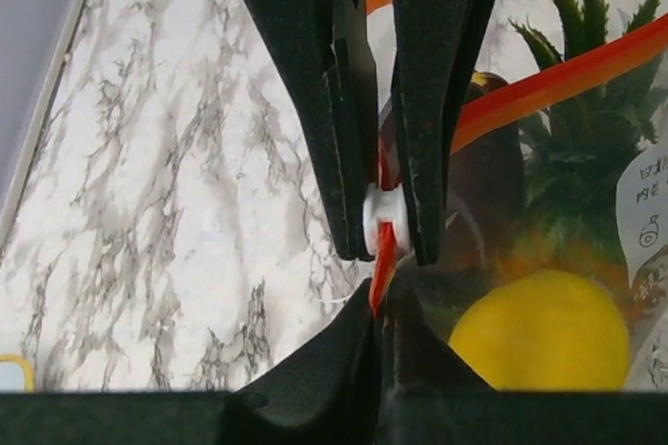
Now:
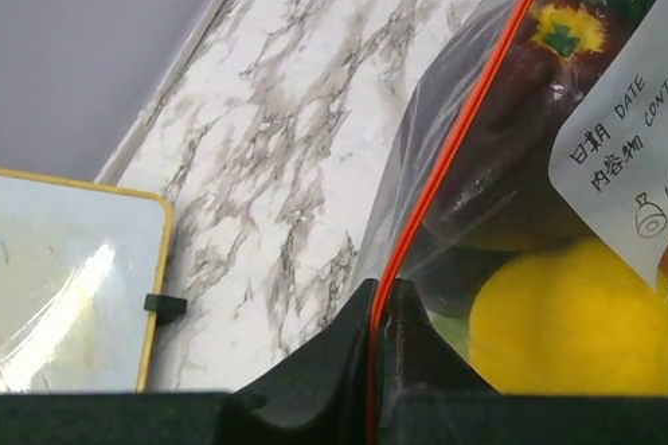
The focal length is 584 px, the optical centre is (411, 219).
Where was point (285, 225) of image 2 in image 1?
[149, 340]
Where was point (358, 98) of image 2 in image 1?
[187, 194]
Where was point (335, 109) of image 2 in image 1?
[168, 211]
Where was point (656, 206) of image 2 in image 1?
moved
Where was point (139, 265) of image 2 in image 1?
hidden
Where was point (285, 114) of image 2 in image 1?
[123, 231]
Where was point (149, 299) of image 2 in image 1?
out of view
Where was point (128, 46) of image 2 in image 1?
out of view
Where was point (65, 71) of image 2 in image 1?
out of view
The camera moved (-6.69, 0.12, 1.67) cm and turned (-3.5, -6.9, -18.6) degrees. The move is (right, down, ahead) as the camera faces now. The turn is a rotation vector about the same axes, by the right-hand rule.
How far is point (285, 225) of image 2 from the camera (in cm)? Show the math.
In image 1: (149, 340)
Lens distortion: small
Corrected for the turn = (149, 340) rotated by (3.5, 6.9, 18.6) degrees = (212, 225)
Parallax in x = 212 - 285 = -73 px
Pixels from centre = 212 - 411 = -199 px
Depth = (focal length × move right - pixels from centre × move ahead) / parallax = (584 × (-6.69) - (-199) × 1.67) / (-73) = (-3906.96 - (-332.33)) / (-73) = -3574.63 / (-73) = 49.0 cm
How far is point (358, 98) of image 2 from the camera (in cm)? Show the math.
In image 1: (187, 194)
Lens distortion: small
Corrected for the turn = (187, 194) rotated by (3.5, 6.9, 18.6) degrees = (286, 103)
Parallax in x = 286 - 358 = -72 px
Pixels from centre = 286 - 411 = -125 px
Depth = (focal length × move right - pixels from centre × move ahead) / parallax = (584 × (-6.69) - (-125) × 1.67) / (-72) = (-3906.96 - (-208.75)) / (-72) = -3698.21 / (-72) = 51.4 cm
